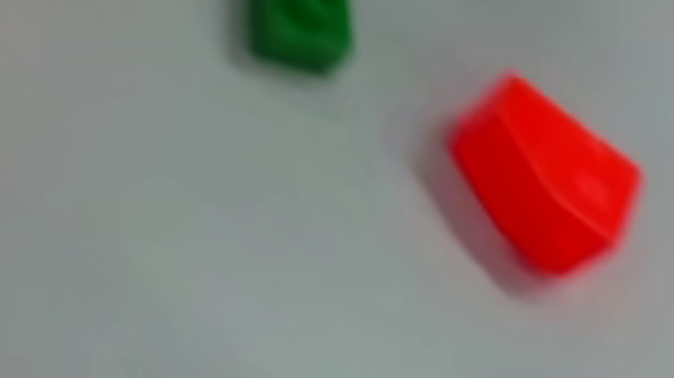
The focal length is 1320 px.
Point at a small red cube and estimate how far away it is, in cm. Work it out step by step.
Location: (551, 181)
Endpoints: (476, 109), (611, 244)
Span in pixels = √((611 − 476)² + (244 − 109)²) = 191 px
Actual span ≈ 3.4 cm
Depth = focal length × actual span ÷ span in pixels = 1320 × 3.4 ÷ 191 = 23.5 cm
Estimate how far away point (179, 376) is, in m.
0.201
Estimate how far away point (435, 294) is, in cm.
23.0
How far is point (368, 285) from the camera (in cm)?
22.4
